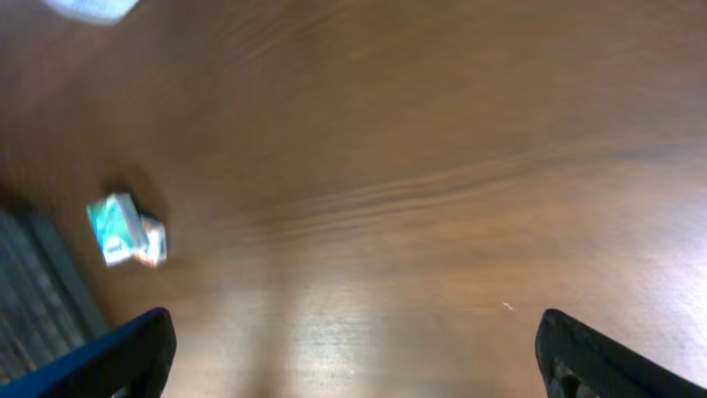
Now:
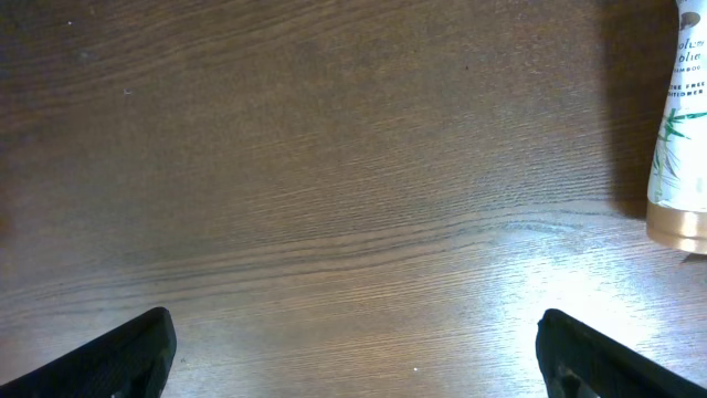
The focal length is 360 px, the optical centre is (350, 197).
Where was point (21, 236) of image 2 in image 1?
[198, 189]
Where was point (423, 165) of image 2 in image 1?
[502, 98]
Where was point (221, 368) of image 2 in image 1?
[336, 295]
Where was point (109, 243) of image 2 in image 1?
[251, 192]
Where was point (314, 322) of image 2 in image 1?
[409, 255]
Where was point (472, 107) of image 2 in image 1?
[550, 31]
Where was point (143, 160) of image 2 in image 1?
[268, 123]
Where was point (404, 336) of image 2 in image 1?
[495, 271]
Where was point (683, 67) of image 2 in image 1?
out of view
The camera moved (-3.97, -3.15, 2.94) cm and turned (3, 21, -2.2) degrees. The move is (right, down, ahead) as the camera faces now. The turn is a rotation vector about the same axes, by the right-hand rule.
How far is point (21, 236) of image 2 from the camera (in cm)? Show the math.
In image 1: (198, 189)
Lens distortion: small
With the camera's turn undone = (198, 189) rotated by (-3, -21, 2.2) degrees = (4, 198)
Disparity in y = 198 - 236 = -38 px
Pixels from centre = 198 - 197 = 1 px
Depth = (focal length · move down - pixels from centre · move ahead) / disparity = (360 · (-3.15) - 1 · 2.94) / (-38) = (-1134 - 2.94) / (-38) = -1136.94 / (-38) = 29.9 cm
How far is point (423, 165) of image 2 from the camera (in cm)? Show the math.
In image 1: (502, 98)
Lens distortion: small
With the camera's turn undone = (502, 98) rotated by (-3, -21, 2.2) degrees = (364, 128)
Disparity in x = 364 - 423 = -59 px
Pixels from centre = 364 - 350 = 14 px
Depth = (focal length · move right - pixels from centre · move ahead) / disparity = (360 · (-3.97) - 14 · 2.94) / (-59) = (-1429.2 - 41.16) / (-59) = -1470.36 / (-59) = 24.9 cm
